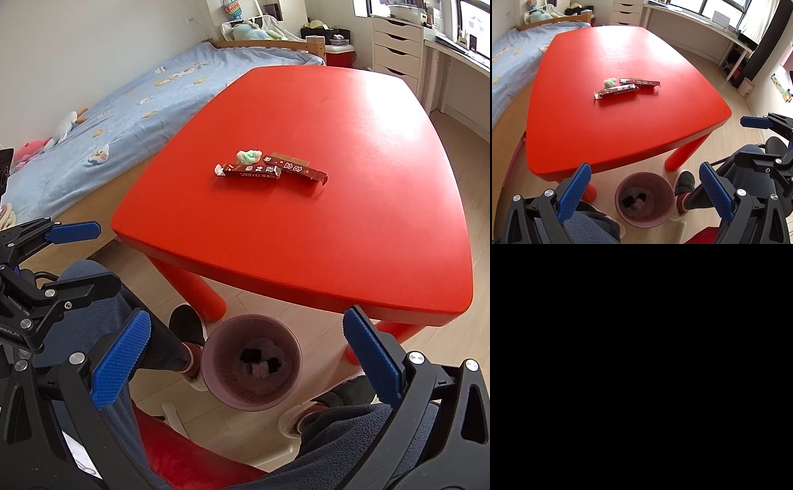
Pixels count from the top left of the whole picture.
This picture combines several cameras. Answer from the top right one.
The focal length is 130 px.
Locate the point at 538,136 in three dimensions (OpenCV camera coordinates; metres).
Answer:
(-0.188, 0.025, 0.188)

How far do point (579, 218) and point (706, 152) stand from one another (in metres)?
0.85

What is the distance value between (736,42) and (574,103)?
1.70m

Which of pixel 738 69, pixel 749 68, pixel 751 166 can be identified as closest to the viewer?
pixel 751 166

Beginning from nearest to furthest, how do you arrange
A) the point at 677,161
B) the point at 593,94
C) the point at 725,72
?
1. the point at 593,94
2. the point at 677,161
3. the point at 725,72

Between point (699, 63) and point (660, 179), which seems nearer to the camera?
point (660, 179)

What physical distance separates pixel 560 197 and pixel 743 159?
0.16 m

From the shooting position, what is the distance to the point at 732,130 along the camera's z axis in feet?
3.28

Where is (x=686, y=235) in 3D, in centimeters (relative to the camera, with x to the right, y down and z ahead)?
(22.4, 58.0, 47.9)

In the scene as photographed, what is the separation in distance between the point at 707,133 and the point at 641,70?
0.24 m

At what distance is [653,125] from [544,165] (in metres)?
0.21

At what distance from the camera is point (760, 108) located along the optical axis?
1.15m

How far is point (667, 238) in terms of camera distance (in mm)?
463

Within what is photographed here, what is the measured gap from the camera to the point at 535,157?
167mm

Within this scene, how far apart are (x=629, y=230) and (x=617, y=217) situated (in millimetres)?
83

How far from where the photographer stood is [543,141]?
187 millimetres

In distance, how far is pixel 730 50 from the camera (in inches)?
61.16

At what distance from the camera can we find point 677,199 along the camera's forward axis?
52.1 centimetres

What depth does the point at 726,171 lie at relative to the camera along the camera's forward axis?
0.914 ft

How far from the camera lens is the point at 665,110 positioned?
281mm

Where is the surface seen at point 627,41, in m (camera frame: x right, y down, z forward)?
(-0.062, -0.333, 0.481)

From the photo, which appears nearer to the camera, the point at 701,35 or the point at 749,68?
the point at 749,68

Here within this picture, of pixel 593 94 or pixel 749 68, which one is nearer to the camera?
pixel 593 94
